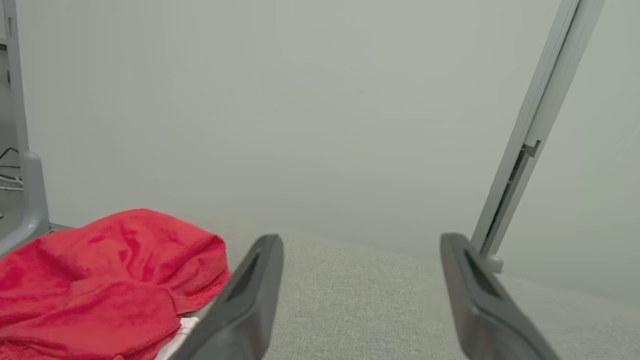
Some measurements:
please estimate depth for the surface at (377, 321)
Depth: 35.6 cm.
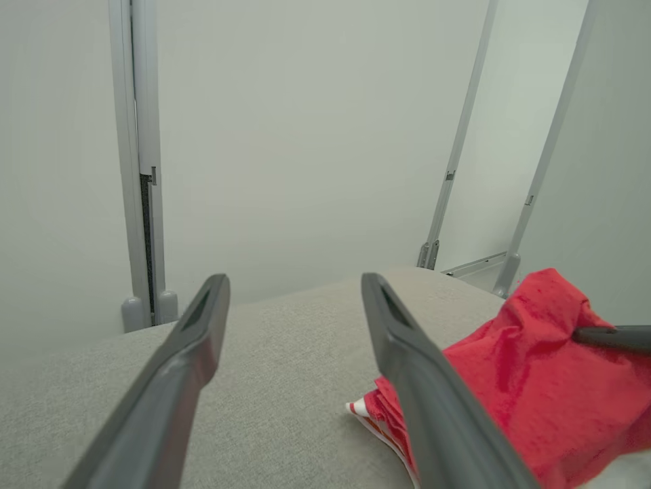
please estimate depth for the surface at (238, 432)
Depth: 24.5 cm.
